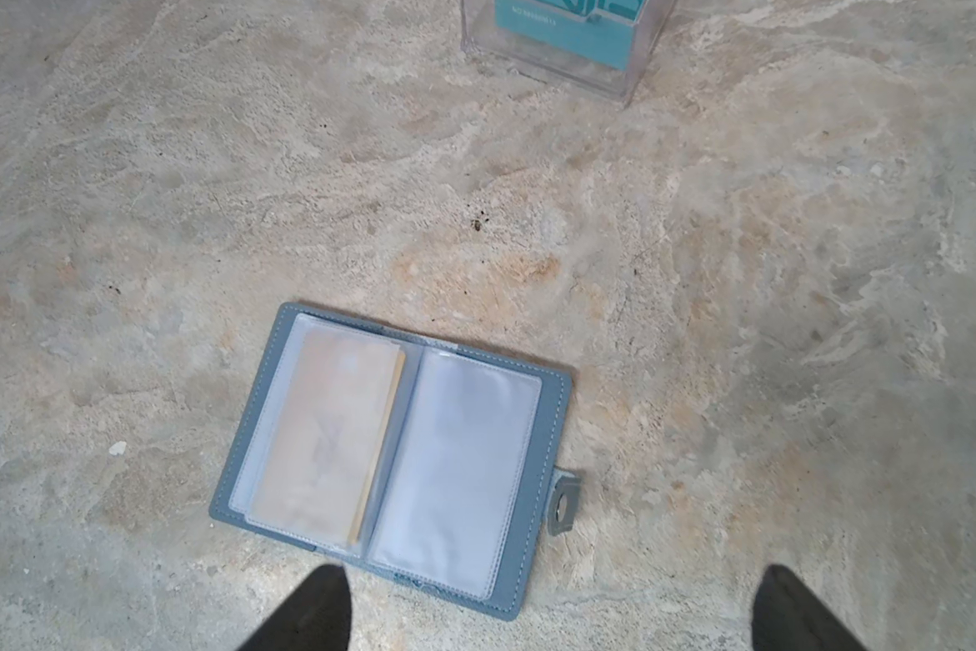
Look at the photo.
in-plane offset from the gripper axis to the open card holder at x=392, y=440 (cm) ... left 7 / down 10
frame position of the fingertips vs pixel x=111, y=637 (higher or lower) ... higher
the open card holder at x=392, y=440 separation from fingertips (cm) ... 19
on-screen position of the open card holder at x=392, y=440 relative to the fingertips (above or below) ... above
